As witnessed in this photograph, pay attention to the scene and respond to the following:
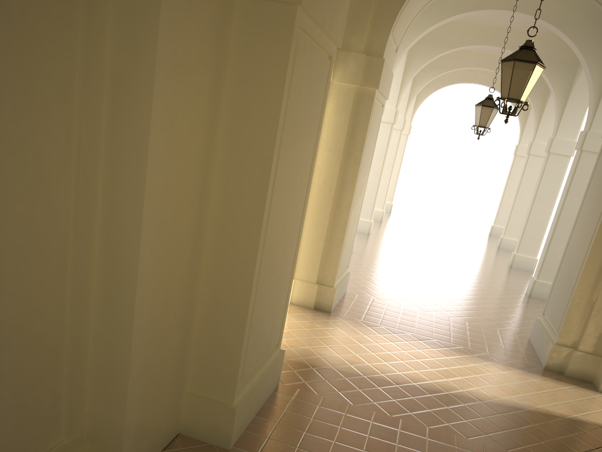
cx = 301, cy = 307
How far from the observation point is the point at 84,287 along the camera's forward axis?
3.28 meters

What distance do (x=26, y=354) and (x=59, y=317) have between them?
0.31 metres

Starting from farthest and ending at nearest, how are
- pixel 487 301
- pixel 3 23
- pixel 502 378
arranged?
pixel 487 301, pixel 502 378, pixel 3 23

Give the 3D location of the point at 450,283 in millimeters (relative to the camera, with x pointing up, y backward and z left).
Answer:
(607, -12594, -3646)

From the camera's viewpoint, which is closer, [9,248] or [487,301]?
[9,248]

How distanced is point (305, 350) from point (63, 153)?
15.2 feet

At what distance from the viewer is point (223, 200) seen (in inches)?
160

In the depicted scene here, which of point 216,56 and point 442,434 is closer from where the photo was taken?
point 216,56

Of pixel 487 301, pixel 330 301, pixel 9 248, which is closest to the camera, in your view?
pixel 9 248

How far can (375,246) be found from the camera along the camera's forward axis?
609 inches

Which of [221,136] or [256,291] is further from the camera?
[256,291]

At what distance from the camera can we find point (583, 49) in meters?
11.3

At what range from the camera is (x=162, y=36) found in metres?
2.88

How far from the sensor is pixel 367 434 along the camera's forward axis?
5302 mm

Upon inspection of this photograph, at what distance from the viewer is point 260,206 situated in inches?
157

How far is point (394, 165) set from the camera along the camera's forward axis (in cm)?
2023

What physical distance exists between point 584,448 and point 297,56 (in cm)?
518

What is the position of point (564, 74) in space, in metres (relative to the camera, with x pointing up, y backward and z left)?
(6.68, -14.73, -7.54)

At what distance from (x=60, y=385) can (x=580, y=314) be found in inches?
289

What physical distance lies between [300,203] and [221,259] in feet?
3.96

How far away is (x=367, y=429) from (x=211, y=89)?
3566 mm

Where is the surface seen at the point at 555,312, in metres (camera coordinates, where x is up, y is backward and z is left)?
(-0.08, -8.45, -4.18)

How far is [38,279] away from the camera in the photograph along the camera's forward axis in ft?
9.55
